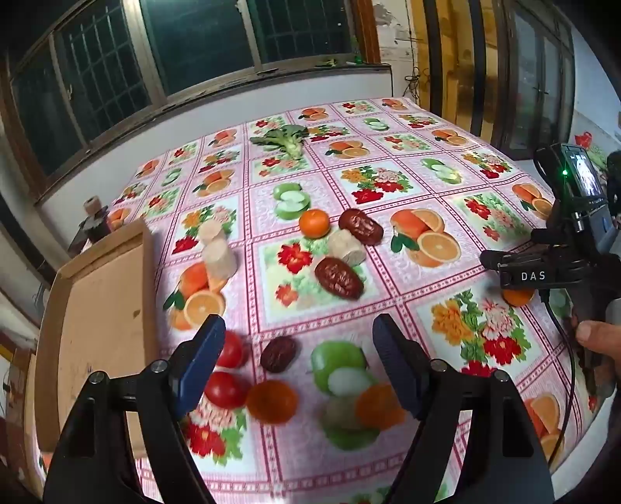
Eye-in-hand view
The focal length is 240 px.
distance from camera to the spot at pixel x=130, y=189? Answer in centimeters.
Its depth is about 52.3 centimeters.
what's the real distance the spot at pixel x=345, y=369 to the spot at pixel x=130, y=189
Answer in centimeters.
The distance is about 66.9 centimeters.
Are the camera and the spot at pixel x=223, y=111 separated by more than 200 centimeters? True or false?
false
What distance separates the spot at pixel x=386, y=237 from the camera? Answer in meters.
I'd estimate 0.243 meters.
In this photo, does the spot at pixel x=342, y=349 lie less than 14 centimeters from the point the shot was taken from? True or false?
false
